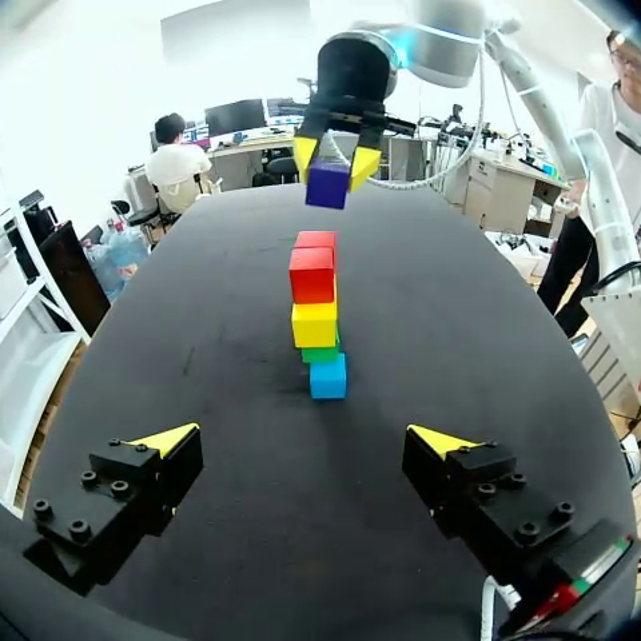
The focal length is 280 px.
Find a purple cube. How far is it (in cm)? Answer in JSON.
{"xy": [329, 179], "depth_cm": 18.6}
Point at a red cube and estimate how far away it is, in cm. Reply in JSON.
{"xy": [310, 267], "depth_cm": 18.9}
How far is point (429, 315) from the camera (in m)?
0.315
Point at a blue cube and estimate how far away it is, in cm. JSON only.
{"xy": [329, 377], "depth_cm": 23.0}
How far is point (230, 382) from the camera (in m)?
0.269
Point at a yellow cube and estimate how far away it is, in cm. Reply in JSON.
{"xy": [313, 321], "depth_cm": 19.6}
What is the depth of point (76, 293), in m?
1.349
